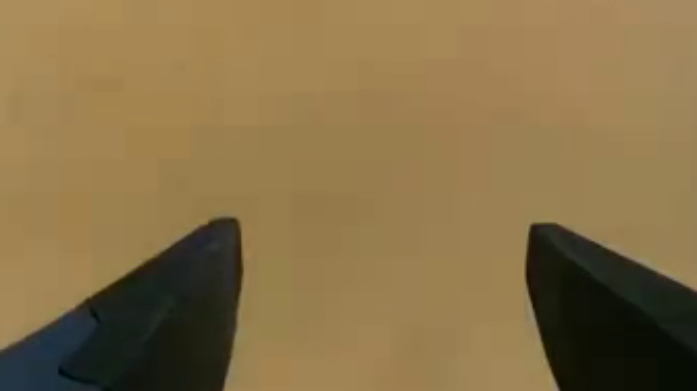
Give the 3D distance separating the spot at pixel (554, 129) and the spot at pixel (92, 238).
=> about 9.3 cm
The spot at pixel (215, 46) — depth?
=> about 12.1 cm
Estimate the distance between the camera and the spot at pixel (539, 371).
=> about 15.5 cm
